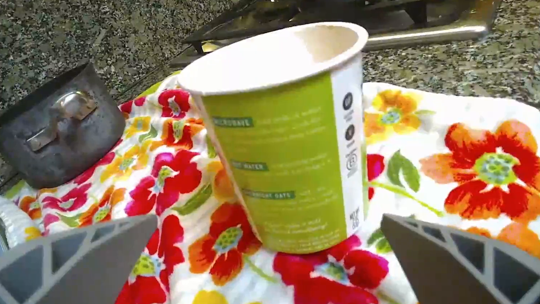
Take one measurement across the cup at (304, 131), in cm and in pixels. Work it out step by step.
True size ~ 11.6 cm
Endpoints: (263, 34), (348, 236)
Size in the image = sqrt((348 - 263)**2 + (236 - 34)**2) = 219 px
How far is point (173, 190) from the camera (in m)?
0.279
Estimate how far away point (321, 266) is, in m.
0.165
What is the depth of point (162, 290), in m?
0.195
